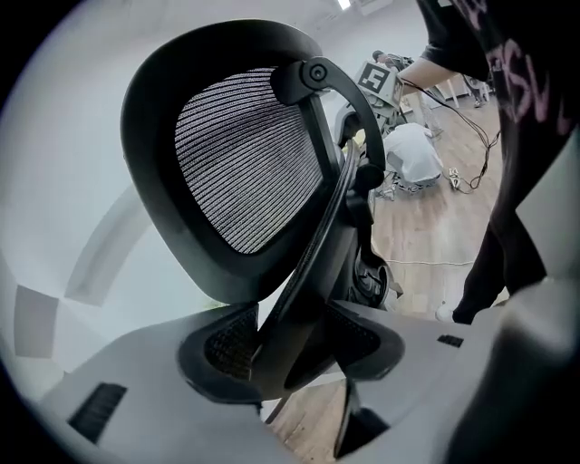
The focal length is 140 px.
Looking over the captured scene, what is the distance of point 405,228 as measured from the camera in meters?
1.024

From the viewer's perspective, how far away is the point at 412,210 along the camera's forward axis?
3.414 feet

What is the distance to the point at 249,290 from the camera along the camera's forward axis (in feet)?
0.330

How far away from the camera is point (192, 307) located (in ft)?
2.077

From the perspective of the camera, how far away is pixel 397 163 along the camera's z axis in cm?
105.6

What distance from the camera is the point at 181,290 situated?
61.3 centimetres
